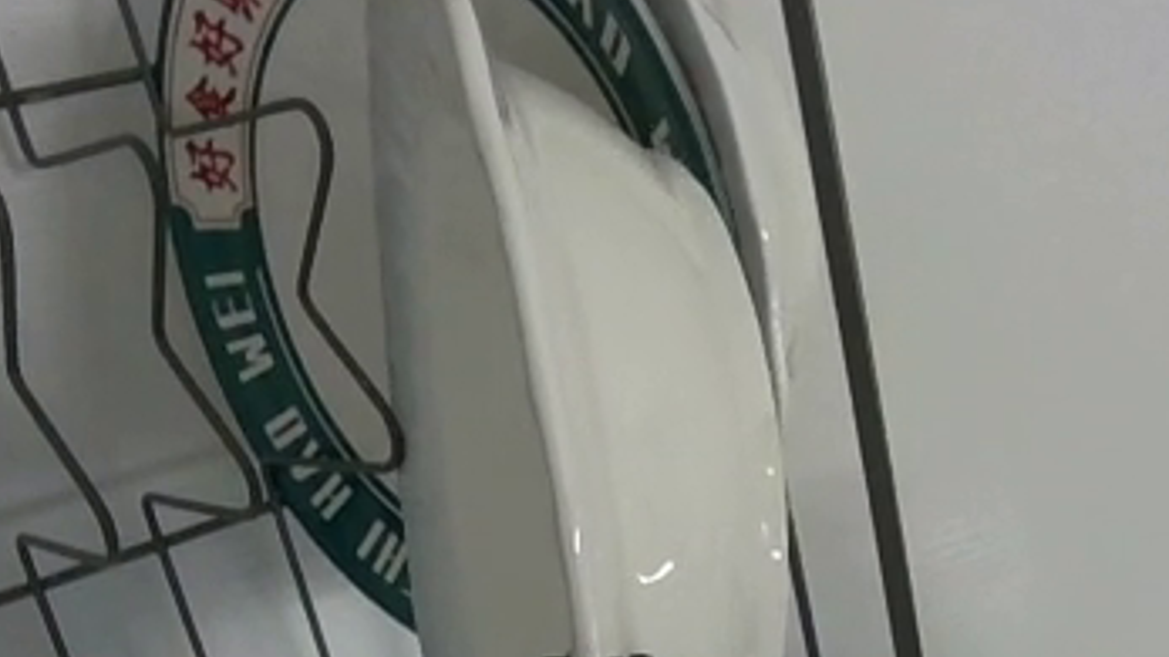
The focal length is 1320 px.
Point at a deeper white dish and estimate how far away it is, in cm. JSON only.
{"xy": [581, 392], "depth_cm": 14.5}
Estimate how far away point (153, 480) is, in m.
0.348
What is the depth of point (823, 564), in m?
0.463
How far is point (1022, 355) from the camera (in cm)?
48.9
